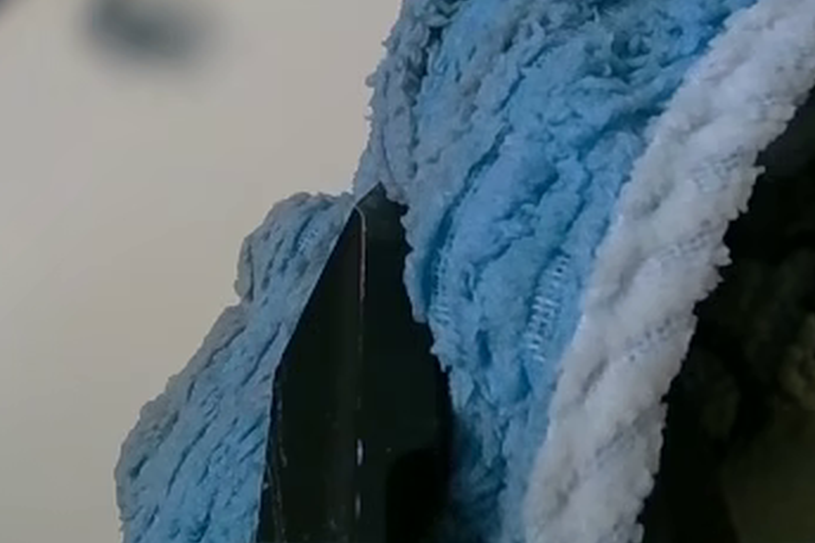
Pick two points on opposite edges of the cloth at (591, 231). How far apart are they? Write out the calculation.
Actual span ≈ 6.5 cm
Opposite edges: (404, 3), (756, 432)
Apparent span = √((756 - 404)² + (432 - 3)²) = 555 px
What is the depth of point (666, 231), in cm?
7.9
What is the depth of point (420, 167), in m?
0.104
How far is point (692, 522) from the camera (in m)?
0.076
